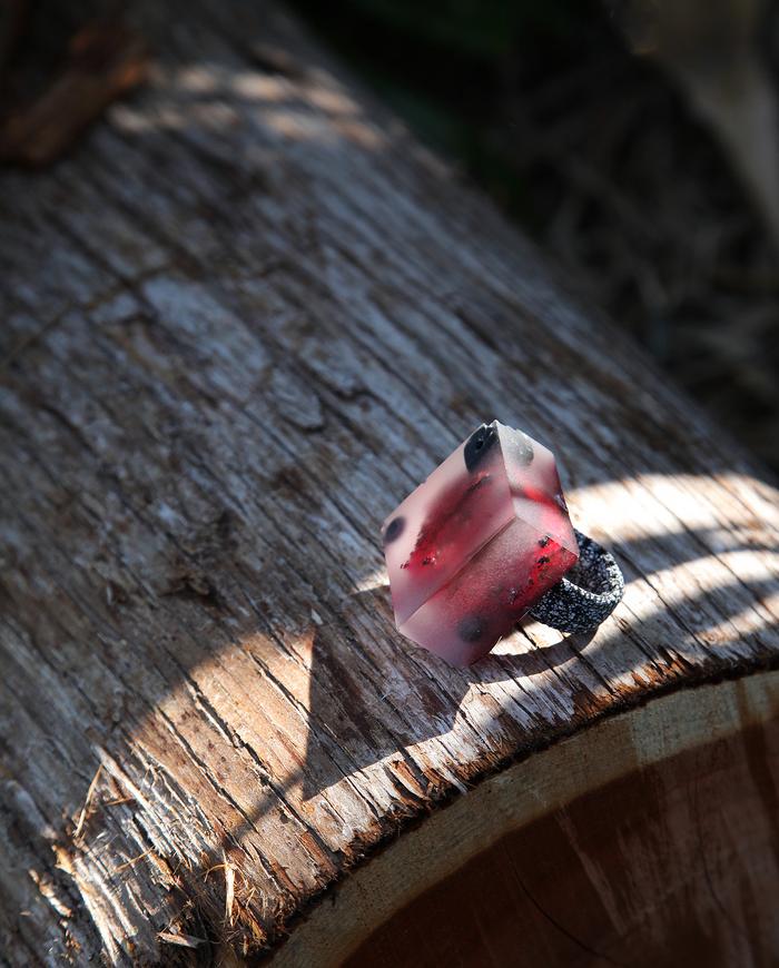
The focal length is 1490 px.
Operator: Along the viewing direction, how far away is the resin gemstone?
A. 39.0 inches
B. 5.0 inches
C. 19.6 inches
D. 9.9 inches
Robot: D. 9.9 inches
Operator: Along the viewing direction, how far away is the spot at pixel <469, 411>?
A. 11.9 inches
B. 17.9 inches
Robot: A. 11.9 inches
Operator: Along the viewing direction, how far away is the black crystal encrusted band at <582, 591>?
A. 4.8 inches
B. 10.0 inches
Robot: B. 10.0 inches
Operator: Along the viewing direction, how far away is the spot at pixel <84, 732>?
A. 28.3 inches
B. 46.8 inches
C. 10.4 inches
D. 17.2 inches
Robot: C. 10.4 inches
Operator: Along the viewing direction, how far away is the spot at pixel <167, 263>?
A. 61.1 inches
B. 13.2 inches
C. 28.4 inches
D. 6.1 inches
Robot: B. 13.2 inches
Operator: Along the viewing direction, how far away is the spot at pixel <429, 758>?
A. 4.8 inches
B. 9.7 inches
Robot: B. 9.7 inches
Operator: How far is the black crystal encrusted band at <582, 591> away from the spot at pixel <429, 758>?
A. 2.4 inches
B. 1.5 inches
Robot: B. 1.5 inches
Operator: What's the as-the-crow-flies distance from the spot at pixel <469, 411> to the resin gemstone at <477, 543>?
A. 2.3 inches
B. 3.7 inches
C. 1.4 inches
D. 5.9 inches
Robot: A. 2.3 inches
